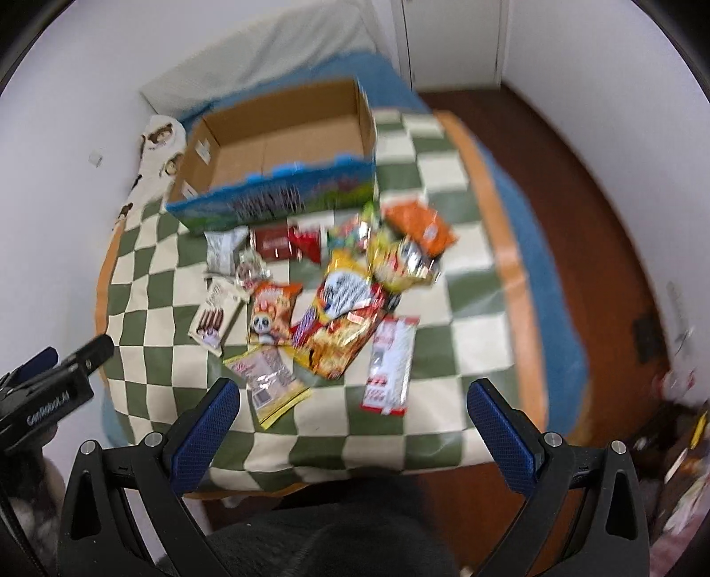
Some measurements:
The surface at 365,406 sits 15.9 inches from the camera.
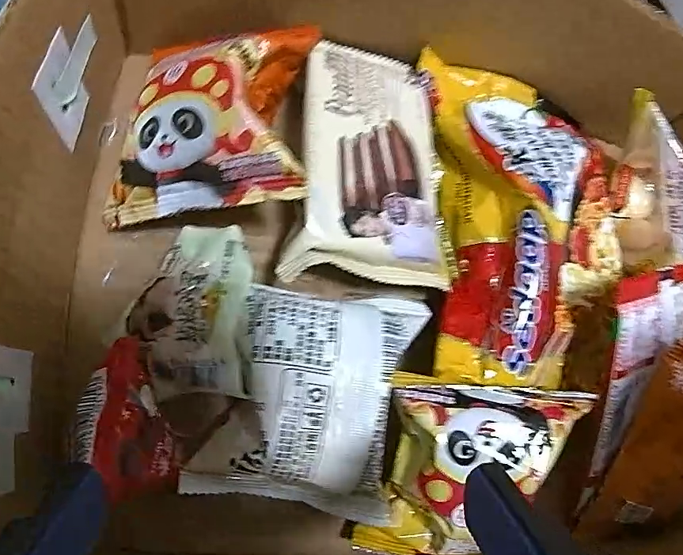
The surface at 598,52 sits 8.1 inches from the camera.
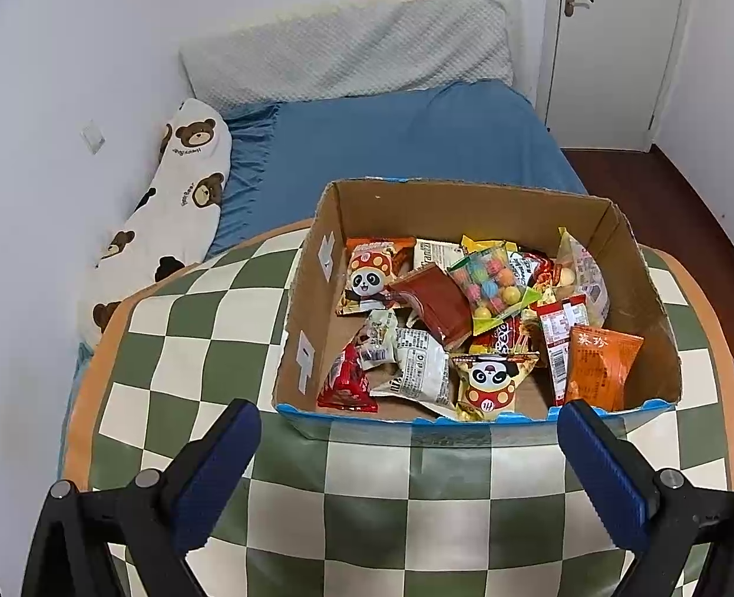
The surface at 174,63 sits 48.6 inches from the camera.
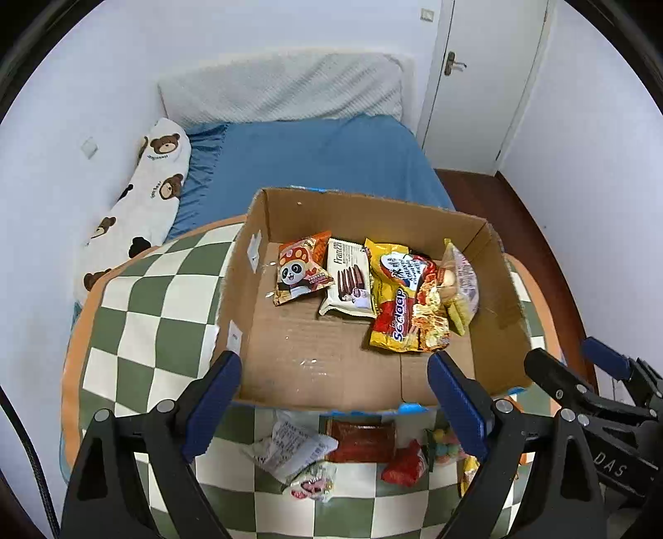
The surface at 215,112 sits 46.8 inches from the camera.
